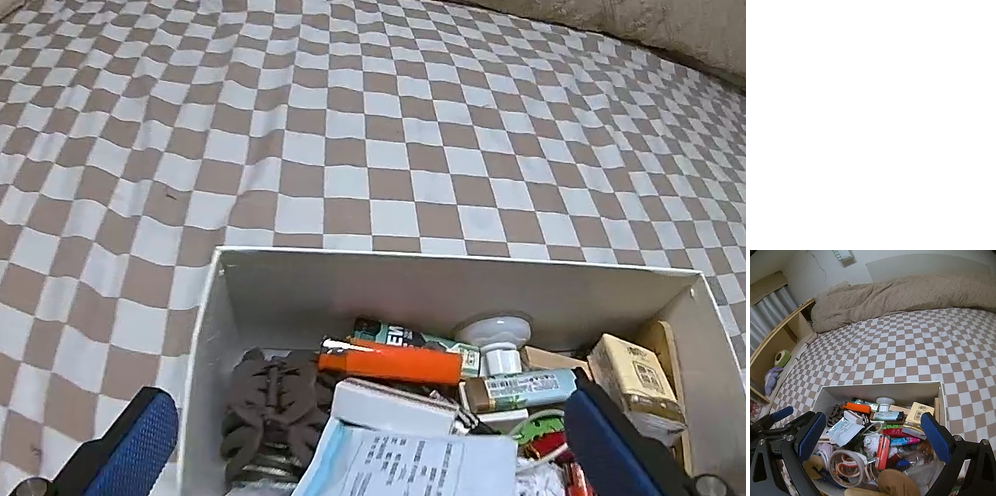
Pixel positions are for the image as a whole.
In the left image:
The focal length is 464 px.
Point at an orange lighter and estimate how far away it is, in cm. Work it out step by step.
Pixel: (390, 363)
Edges: (318, 353), (462, 371)
Size in the image = sqrt((462 - 318)^2 + (371 - 353)^2) = 145 px
Physical size: about 8.4 cm
Depth = focal length * physical size / size in the image = 464 * 8.4 / 145 = 26.9 cm
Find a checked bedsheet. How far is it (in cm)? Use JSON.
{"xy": [297, 119], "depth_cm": 44.3}
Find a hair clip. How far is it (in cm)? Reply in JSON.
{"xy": [275, 404], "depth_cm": 22.1}
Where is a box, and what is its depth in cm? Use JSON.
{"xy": [715, 344], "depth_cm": 23.7}
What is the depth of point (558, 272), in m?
0.25
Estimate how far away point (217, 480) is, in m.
0.20
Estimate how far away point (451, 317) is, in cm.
27.8
